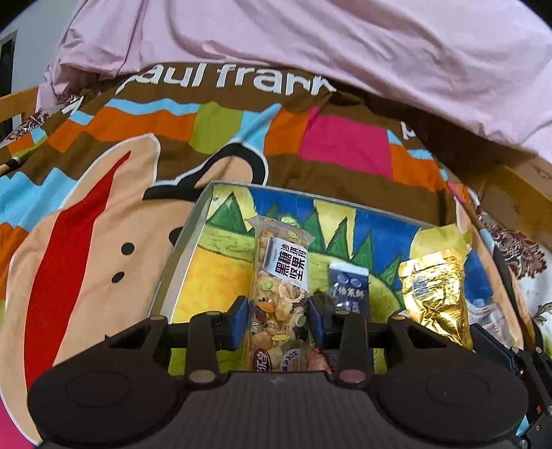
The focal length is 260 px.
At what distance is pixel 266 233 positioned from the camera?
161 millimetres

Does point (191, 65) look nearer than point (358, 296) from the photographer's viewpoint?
No

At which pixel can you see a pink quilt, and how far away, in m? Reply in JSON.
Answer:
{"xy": [345, 45], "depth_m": 0.345}

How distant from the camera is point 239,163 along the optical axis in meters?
0.293

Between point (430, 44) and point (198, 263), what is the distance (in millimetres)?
508

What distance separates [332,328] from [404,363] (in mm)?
40

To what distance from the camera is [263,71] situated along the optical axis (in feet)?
1.147

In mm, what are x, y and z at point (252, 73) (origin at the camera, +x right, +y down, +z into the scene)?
(-40, -266, 347)

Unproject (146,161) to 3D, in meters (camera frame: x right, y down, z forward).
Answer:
(-0.142, -0.085, 0.242)

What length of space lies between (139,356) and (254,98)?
356mm

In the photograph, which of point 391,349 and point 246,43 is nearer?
point 391,349

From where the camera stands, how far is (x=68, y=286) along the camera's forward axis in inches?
6.50

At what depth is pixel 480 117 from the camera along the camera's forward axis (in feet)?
1.097

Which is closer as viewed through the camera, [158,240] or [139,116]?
[158,240]

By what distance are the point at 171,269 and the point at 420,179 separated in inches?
13.99

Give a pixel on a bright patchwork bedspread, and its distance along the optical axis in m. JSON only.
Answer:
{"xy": [138, 138], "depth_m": 0.256}

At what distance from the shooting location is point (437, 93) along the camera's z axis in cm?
34.4

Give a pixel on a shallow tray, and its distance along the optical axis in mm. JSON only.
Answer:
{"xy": [188, 238], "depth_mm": 229}

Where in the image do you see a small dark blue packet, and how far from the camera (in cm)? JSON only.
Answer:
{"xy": [348, 287], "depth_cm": 23.6}

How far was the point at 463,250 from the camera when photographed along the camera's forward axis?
0.275 metres

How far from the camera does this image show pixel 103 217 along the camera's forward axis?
206mm

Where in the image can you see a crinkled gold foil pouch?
[436,294]
